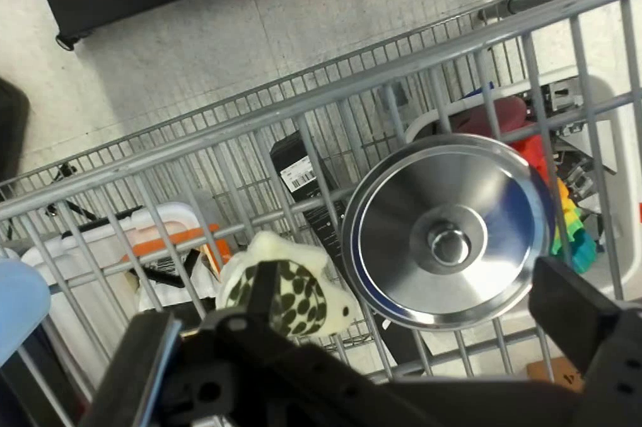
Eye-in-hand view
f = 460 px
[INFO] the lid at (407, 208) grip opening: 9 centimetres
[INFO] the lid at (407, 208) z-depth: 21 centimetres
